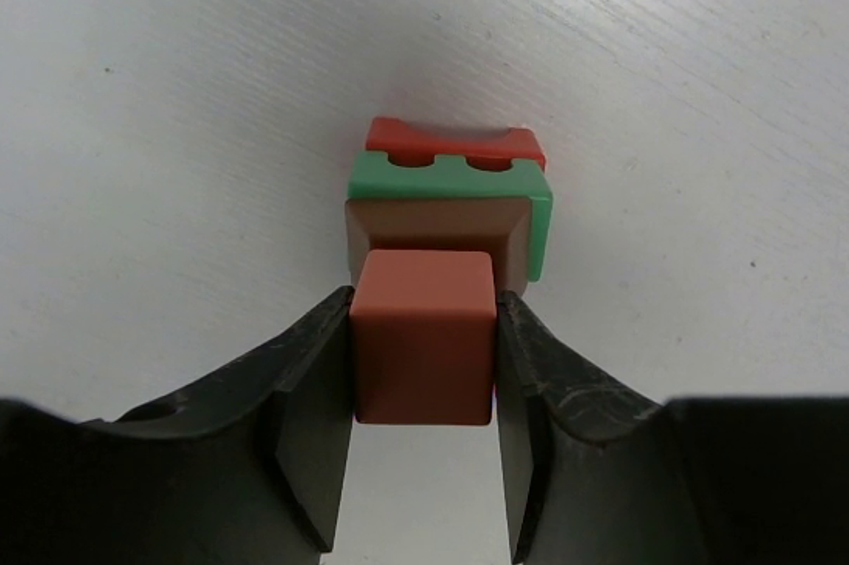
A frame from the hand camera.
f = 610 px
Best lateral move for the gripper to clear the brown block located at (492, 227): left.
Relative to the green slab located at (450, 177), the brown block located at (492, 227) is, in the camera's directions, 1.1 centimeters to the right, 1.5 centimeters down and 1.9 centimeters back.
